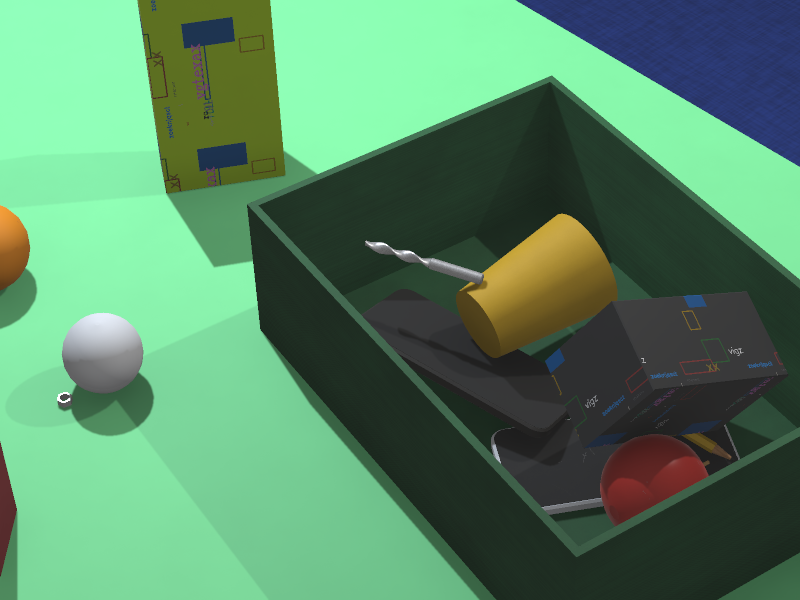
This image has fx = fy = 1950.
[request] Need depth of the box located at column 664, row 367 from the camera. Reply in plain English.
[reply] The camera is separated from the box located at column 664, row 367 by 120 cm.
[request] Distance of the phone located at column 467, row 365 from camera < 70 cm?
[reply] no
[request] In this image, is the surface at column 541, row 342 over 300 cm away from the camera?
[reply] no
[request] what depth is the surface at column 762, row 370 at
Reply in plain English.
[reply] The depth of the surface at column 762, row 370 is 125 cm.
